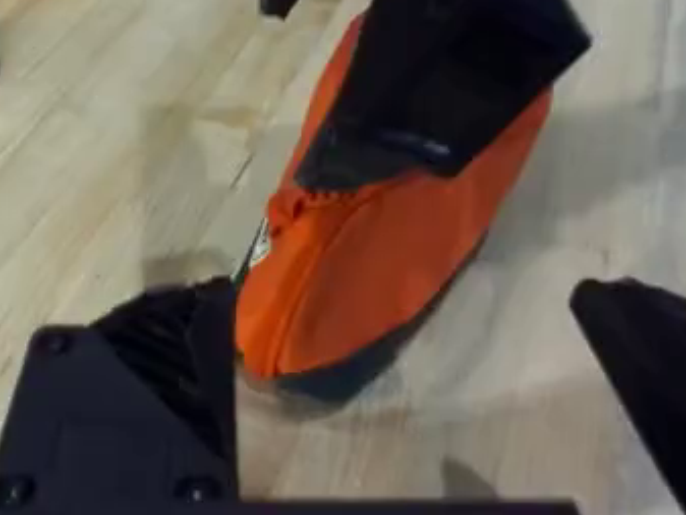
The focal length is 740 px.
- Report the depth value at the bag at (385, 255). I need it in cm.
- 33.6 cm
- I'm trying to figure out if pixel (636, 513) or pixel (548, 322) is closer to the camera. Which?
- Pixel (636, 513)
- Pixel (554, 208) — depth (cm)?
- 45.1 cm
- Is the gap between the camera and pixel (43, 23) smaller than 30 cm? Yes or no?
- No
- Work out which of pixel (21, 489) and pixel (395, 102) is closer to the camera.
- Pixel (21, 489)
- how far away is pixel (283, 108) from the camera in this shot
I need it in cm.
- 47.9 cm
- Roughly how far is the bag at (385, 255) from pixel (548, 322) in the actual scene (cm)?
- 11.5 cm
